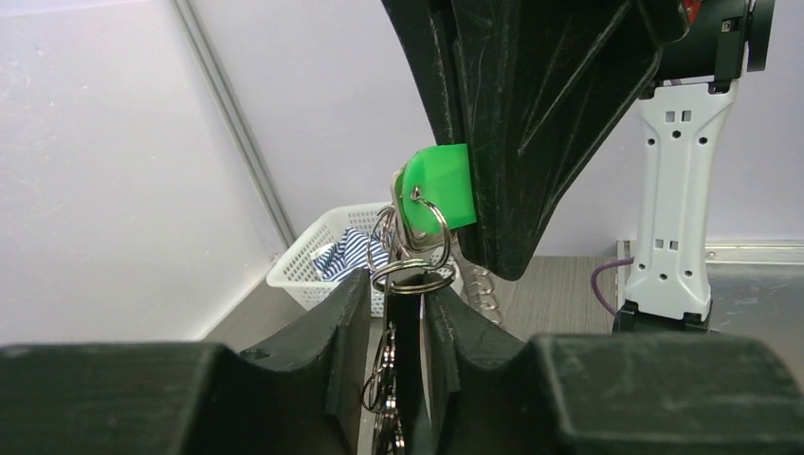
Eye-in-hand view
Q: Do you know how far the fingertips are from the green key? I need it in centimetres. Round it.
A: 6 cm
